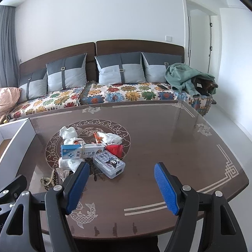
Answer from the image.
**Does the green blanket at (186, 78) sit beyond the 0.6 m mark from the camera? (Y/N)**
Y

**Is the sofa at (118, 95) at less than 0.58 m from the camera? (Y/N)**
N

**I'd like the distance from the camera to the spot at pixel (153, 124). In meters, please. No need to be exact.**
about 0.56 m

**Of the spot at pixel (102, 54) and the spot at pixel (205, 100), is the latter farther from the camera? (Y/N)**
N

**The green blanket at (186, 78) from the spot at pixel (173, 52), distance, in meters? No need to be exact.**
about 0.59 m

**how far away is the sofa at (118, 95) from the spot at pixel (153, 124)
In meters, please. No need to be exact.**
about 0.60 m

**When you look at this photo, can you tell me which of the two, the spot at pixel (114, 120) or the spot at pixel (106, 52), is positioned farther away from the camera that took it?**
the spot at pixel (106, 52)

